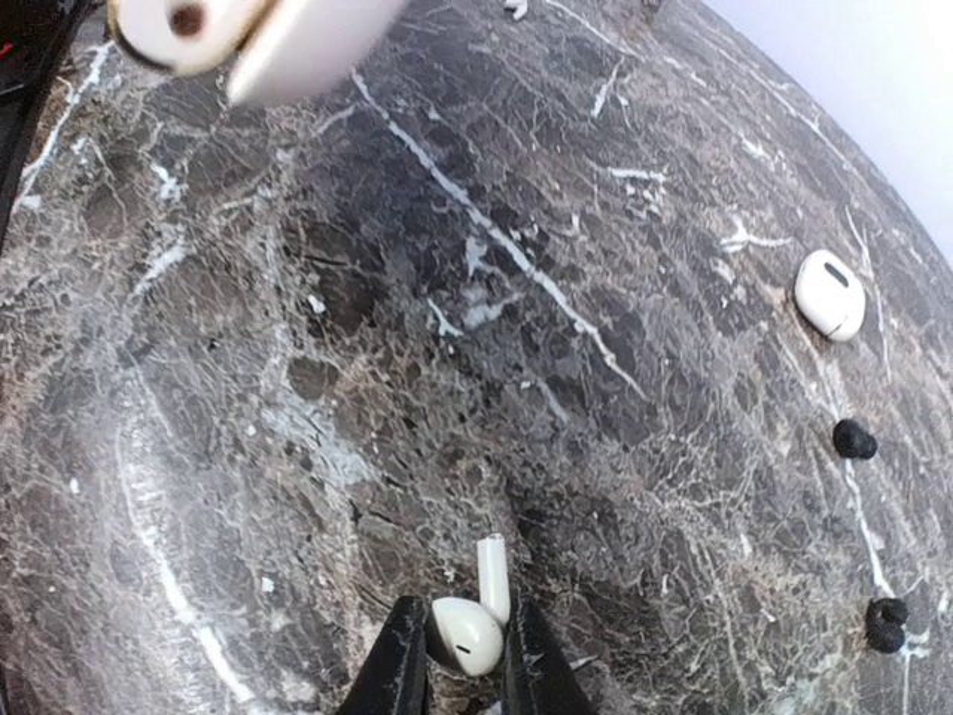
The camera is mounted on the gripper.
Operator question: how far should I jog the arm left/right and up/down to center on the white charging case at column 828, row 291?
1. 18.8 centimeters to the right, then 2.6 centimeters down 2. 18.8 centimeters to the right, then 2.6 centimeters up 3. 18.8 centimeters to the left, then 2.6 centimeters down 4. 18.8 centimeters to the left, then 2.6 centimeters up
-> 2
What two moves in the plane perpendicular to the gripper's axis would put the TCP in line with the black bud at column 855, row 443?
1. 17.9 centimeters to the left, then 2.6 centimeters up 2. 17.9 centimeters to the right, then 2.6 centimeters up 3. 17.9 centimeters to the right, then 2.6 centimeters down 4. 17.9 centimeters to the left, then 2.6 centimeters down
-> 3
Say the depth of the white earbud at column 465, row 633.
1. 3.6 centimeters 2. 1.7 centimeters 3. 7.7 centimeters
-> 3
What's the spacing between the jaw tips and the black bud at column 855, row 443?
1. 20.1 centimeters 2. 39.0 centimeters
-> 1
